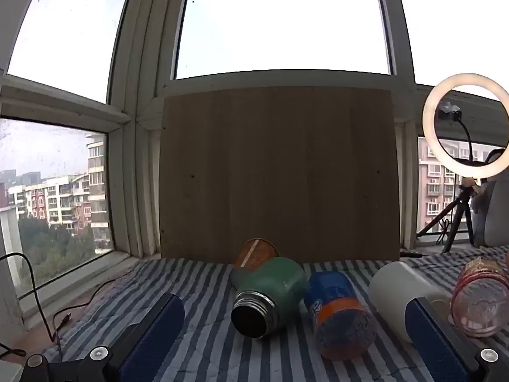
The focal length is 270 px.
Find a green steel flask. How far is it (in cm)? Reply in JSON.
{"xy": [268, 297], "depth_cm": 29.3}
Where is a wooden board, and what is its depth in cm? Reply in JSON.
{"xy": [297, 168], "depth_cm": 56.0}
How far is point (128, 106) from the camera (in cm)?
56.4
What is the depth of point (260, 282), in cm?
31.3
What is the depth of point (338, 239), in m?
0.57
